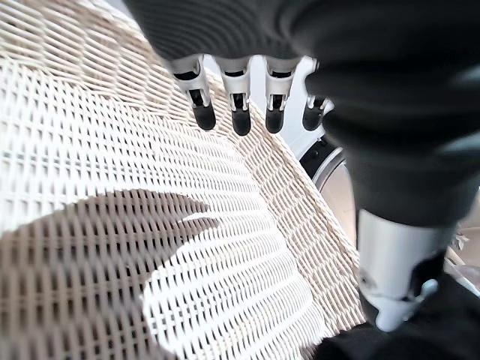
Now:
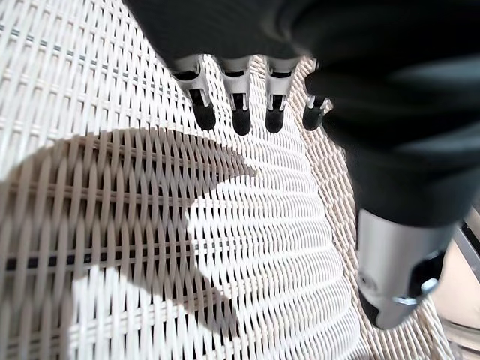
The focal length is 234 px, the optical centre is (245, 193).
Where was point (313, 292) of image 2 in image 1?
[290, 325]
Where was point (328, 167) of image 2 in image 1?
[280, 202]
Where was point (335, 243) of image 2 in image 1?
[300, 271]
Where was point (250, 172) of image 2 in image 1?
[212, 223]
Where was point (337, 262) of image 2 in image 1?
[304, 289]
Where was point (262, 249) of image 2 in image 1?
[237, 297]
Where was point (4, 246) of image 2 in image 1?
out of view
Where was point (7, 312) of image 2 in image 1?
out of view
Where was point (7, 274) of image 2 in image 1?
out of view
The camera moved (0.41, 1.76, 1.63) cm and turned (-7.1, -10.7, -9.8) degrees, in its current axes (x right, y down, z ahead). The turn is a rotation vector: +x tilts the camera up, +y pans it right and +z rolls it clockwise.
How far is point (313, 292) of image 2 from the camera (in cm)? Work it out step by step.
Same point in image 1: (290, 325)
Lens distortion: small
Corrected for the turn = (290, 325) rotated by (7.1, 10.7, 9.8) degrees = (312, 303)
Parallax in y = 303 − 292 = 11 px
Pixels from centre = 303 − 193 = 110 px
Depth = (focal length × move down − pixels from centre × move ahead) ÷ parallax = (234 × 1.76 − 110 × 1.63) ÷ 11 = (411.84 − 179.3) ÷ 11 = 232.54 ÷ 11 = 21.1 cm
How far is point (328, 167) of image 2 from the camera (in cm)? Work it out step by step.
Same point in image 1: (280, 202)
Lens distortion: small
Corrected for the turn = (280, 202) rotated by (7.1, 10.7, 9.8) degrees = (327, 183)
Parallax in y = 183 − 167 = 16 px
Pixels from centre = 183 − 193 = -10 px
Depth = (focal length × move down − pixels from centre × move ahead) ÷ parallax = (234 × 1.76 − (-10) × 1.63) ÷ 16 = (411.84 − (-16.3)) ÷ 16 = 428.14 ÷ 16 = 26.8 cm
